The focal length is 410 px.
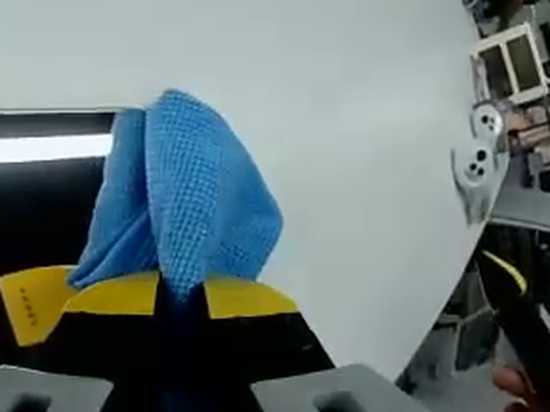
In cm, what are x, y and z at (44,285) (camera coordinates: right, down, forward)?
(-6.7, 2.8, 10.8)

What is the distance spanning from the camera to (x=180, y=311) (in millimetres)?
109

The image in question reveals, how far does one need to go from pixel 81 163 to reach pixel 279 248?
109mm

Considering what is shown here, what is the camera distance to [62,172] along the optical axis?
11.4 centimetres

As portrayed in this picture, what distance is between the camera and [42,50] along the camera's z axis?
11.1 cm

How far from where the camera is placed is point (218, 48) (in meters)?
0.180

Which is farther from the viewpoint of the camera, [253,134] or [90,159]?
[253,134]

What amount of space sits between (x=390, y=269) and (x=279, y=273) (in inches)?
5.57

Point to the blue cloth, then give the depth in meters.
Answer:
[182, 193], 0.125 meters

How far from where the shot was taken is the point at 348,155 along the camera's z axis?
0.880ft

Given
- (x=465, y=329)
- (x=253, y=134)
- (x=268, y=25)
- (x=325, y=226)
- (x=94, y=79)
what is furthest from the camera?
(x=465, y=329)

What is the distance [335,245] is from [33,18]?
0.199 meters

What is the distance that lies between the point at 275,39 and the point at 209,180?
0.416 feet

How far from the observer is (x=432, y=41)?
0.559 metres

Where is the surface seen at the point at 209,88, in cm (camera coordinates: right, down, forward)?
(-2.9, -5.2, 17.2)

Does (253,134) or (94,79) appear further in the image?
(253,134)

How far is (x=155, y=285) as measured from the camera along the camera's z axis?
0.106 metres

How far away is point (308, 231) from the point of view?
8.75 inches
